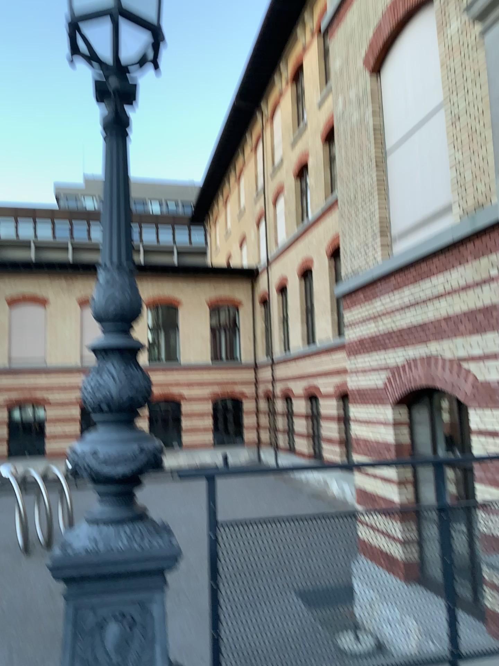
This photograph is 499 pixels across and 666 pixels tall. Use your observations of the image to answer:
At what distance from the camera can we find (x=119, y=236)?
2363 mm

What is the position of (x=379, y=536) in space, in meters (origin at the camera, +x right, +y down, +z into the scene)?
(0.60, 0.96, 2.51)

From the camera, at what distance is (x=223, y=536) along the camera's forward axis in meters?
2.33

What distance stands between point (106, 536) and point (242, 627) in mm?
694

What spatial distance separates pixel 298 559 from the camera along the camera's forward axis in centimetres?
238

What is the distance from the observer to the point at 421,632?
7.98 ft

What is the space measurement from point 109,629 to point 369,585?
113cm

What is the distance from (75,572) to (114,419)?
56 cm

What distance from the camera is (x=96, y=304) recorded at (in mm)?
2361

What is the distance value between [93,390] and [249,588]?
1054 millimetres

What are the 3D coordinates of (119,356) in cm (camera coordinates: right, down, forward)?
(-53, 13, 227)

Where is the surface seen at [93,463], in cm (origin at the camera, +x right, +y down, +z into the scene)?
(-60, 53, 212)

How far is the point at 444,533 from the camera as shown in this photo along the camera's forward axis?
253cm

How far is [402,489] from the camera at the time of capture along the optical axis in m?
2.55

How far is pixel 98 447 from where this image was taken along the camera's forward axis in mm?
2129

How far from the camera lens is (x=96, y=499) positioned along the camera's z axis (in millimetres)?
2164
